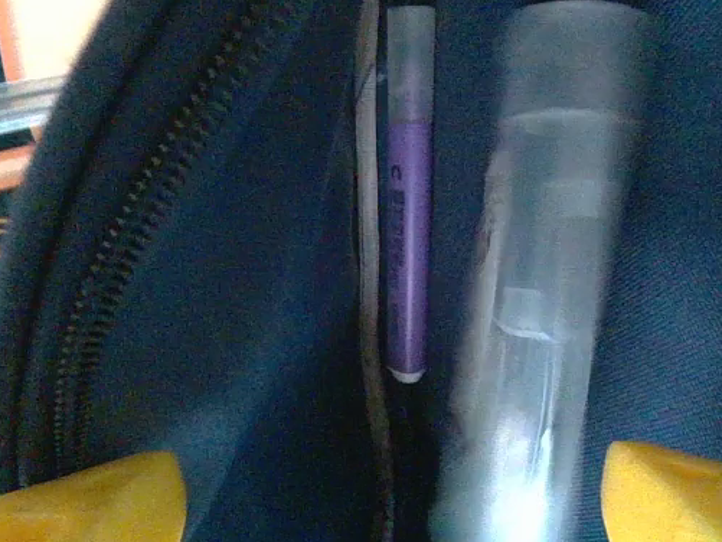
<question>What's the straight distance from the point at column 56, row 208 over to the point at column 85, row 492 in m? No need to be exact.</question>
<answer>0.04 metres</answer>
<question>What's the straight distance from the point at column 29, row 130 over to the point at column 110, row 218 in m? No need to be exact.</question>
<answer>0.75 metres</answer>
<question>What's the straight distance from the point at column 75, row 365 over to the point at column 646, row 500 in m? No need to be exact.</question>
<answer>0.08 metres</answer>
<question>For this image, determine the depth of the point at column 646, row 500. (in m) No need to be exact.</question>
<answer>0.08 metres</answer>
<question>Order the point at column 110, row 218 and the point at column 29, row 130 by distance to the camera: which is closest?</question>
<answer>the point at column 110, row 218</answer>
